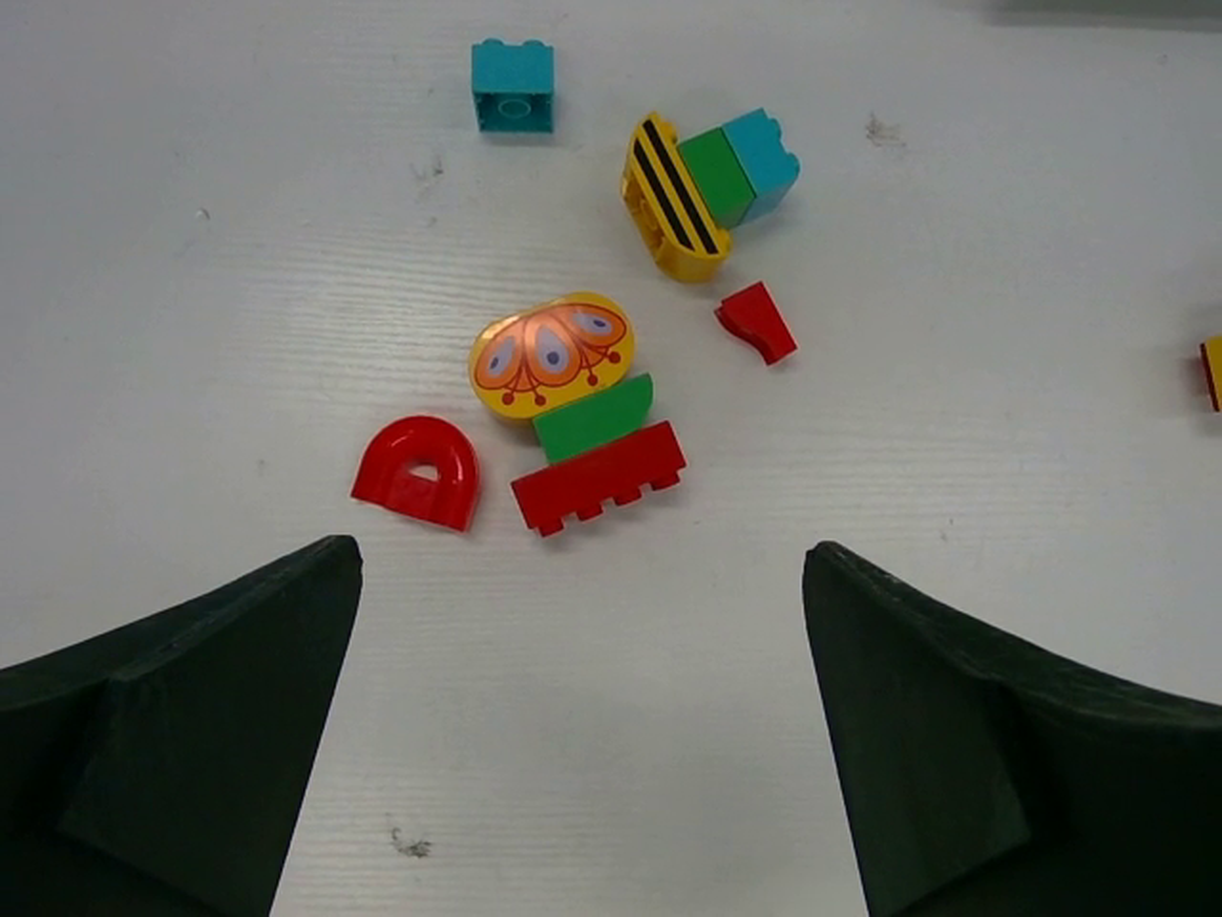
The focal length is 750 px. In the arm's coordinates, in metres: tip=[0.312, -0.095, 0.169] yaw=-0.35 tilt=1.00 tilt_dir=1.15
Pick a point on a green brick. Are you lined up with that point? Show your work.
Green brick: at (711, 161)
Going straight down, the gripper lands at: (552, 553)
Offset right in the image ≈ 0.059 m
Offset up in the image ≈ 0.150 m
Image right, in the arm's axes = (cos(yaw), sin(yaw)) = (cos(-0.35), sin(-0.35)) = (0.939, -0.343)
Image up, in the arm's axes = (-sin(yaw), cos(yaw)) = (0.343, 0.939)
Move = offset right × image right + offset up × image up = 0.059 × (0.939, -0.343) + 0.150 × (0.343, 0.939) = (0.107, 0.121) m
Goal = tip + move = (0.312, -0.095) + (0.107, 0.121) = (0.419, 0.026) m
Distance to move = √(0.107² + 0.121²) = 0.162 m
Lined up (within 0.02 m)? 0.162 ≥ 0.02, so no
